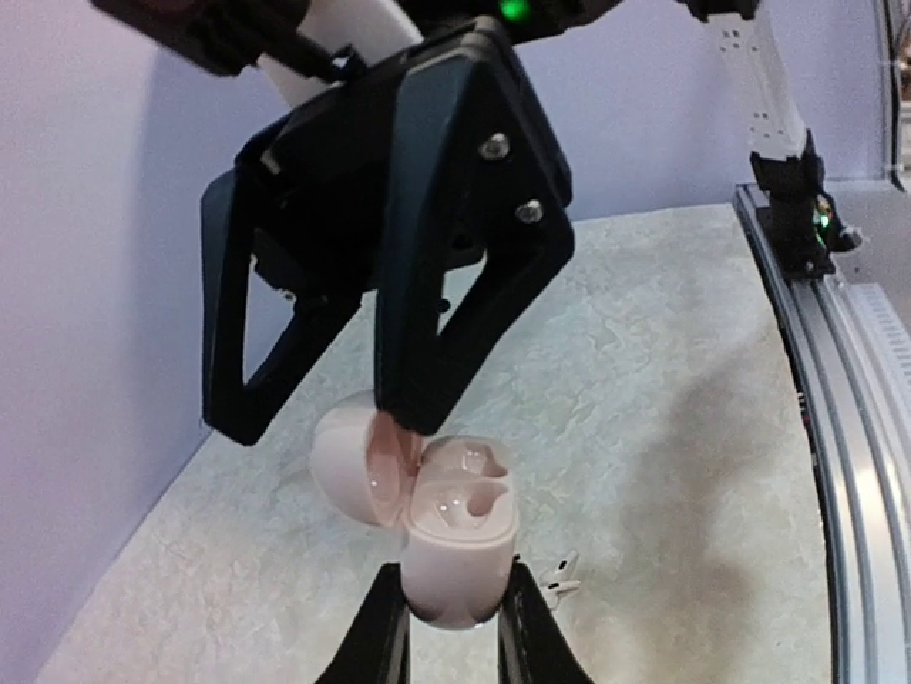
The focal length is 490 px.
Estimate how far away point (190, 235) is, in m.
0.634
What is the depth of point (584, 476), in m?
0.373
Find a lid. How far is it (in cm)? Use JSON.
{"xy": [365, 456], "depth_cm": 7.9}
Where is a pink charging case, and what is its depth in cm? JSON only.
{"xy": [444, 490], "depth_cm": 8.2}
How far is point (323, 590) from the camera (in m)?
0.359
